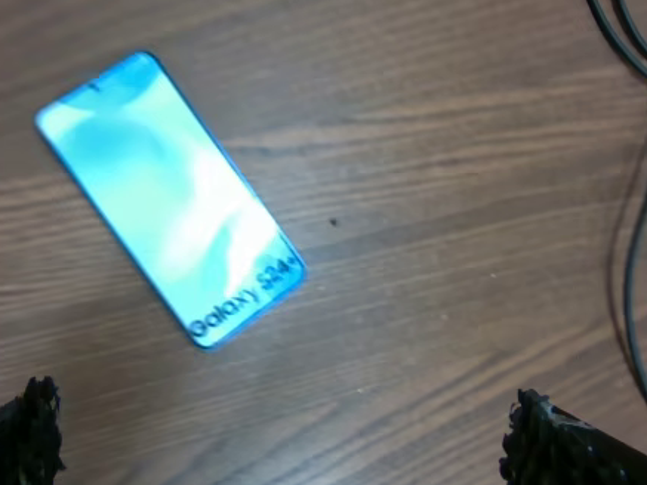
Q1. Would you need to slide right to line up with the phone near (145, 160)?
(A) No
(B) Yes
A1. A

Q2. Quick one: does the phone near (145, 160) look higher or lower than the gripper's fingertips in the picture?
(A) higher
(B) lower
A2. A

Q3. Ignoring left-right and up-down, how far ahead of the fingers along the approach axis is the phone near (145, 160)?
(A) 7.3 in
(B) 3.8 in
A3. A

